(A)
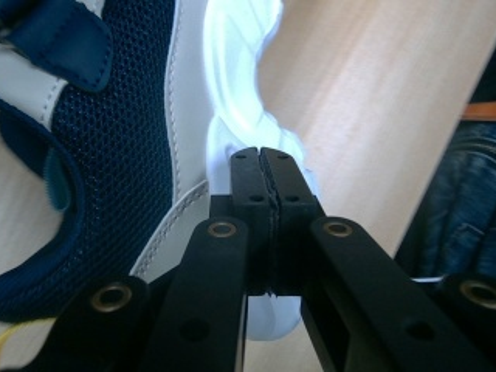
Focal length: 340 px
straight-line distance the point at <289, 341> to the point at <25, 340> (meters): 0.139
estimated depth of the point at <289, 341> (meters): 0.191
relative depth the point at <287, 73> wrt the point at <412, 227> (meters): -0.071
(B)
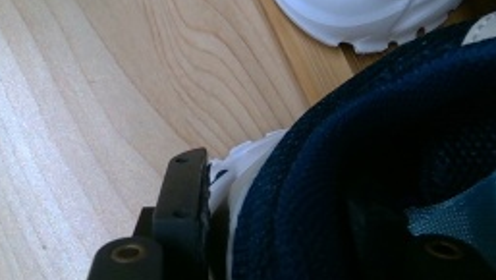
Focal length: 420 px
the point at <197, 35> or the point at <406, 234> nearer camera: point at <406, 234>
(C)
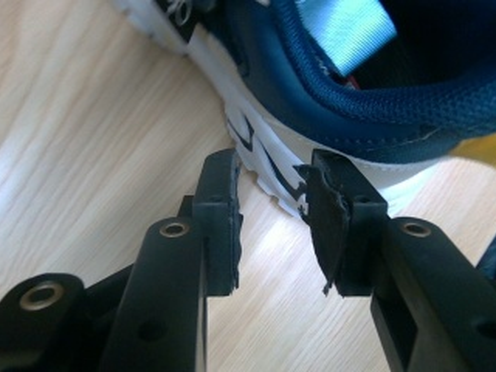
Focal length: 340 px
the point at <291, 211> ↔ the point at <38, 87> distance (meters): 0.125
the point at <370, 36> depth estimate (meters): 0.110
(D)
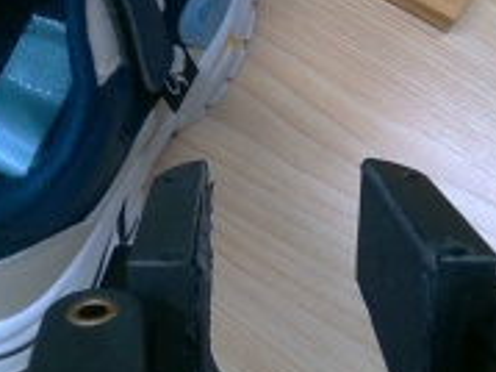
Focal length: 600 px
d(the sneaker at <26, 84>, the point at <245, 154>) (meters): 0.089
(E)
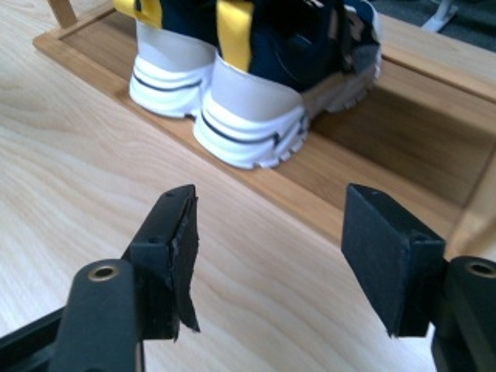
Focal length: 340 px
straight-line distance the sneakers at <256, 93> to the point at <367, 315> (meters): 0.160
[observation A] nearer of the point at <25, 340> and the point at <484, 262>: point at <25, 340>
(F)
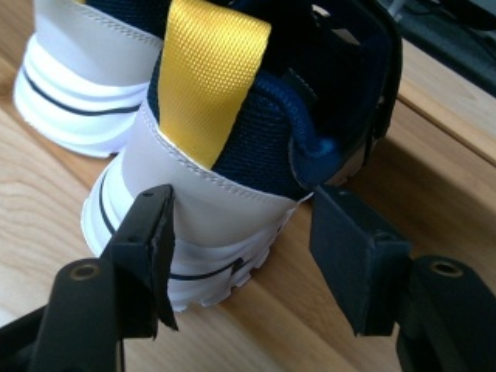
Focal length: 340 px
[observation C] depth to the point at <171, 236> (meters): 0.074
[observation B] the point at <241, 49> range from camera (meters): 0.172
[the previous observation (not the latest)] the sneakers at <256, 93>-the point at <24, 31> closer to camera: sneakers at <256, 93>
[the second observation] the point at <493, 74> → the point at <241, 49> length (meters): 0.107
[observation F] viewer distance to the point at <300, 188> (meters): 0.115
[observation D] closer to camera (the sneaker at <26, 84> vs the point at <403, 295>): point at <403, 295>
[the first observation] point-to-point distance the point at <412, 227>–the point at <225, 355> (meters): 0.263
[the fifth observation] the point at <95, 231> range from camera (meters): 0.246
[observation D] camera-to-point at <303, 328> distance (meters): 0.218
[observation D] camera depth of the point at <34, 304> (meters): 0.181
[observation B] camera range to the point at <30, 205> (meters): 0.153
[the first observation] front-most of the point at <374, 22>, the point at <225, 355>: point at <225, 355>
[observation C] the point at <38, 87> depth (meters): 0.145
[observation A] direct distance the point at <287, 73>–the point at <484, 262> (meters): 0.186
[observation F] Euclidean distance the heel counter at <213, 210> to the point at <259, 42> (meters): 0.057
